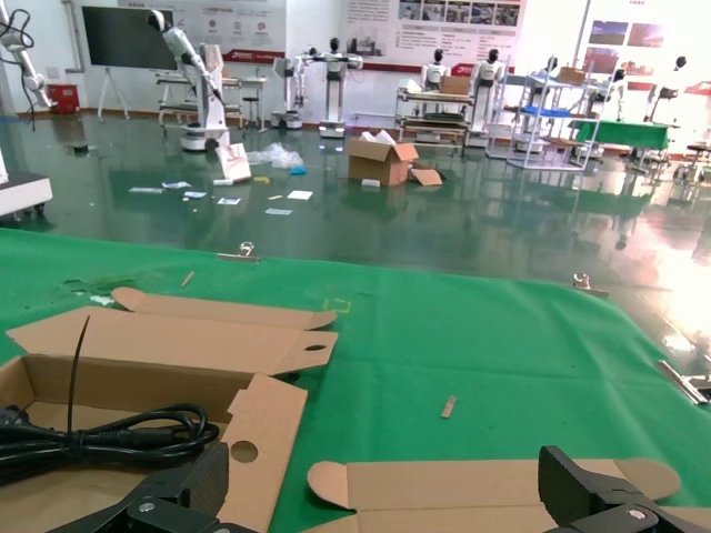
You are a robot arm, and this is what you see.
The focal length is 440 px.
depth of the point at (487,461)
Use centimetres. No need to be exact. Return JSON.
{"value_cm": 38}
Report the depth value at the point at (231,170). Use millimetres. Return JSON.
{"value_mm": 3829}
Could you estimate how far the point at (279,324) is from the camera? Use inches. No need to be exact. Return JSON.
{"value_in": 22}
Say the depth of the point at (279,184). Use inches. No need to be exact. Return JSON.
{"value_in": 154}
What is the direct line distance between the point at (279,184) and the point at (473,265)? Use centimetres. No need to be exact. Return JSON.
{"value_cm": 203}
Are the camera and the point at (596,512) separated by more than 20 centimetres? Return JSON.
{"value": false}
